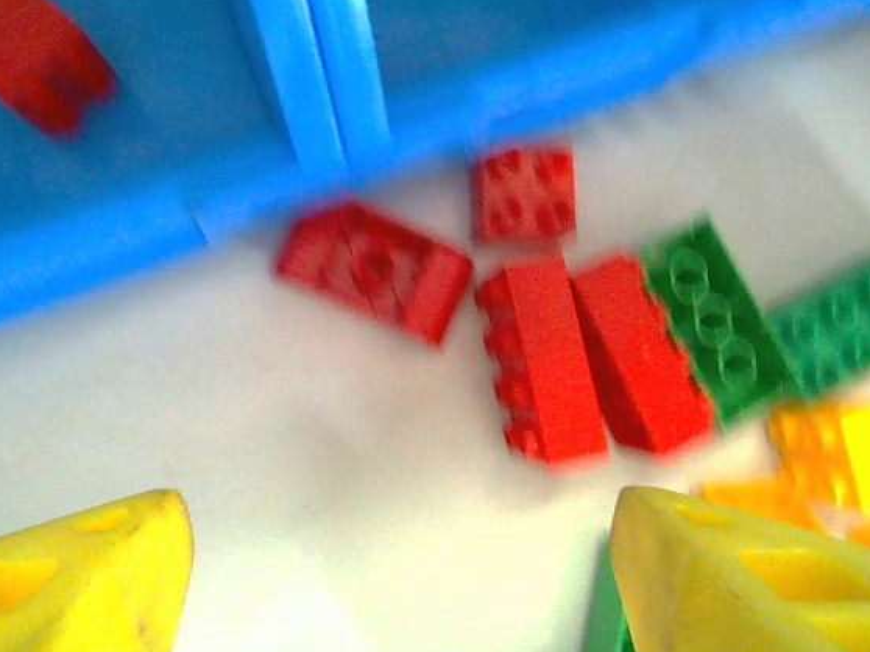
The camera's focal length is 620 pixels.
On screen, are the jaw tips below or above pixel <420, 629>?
Above
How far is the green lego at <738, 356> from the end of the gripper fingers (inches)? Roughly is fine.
6
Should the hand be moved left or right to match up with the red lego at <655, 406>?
right
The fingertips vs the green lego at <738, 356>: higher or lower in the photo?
Lower
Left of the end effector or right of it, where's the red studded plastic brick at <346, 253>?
left
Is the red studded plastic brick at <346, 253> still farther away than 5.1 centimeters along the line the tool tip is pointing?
Yes
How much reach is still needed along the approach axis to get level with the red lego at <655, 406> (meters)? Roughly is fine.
0.08
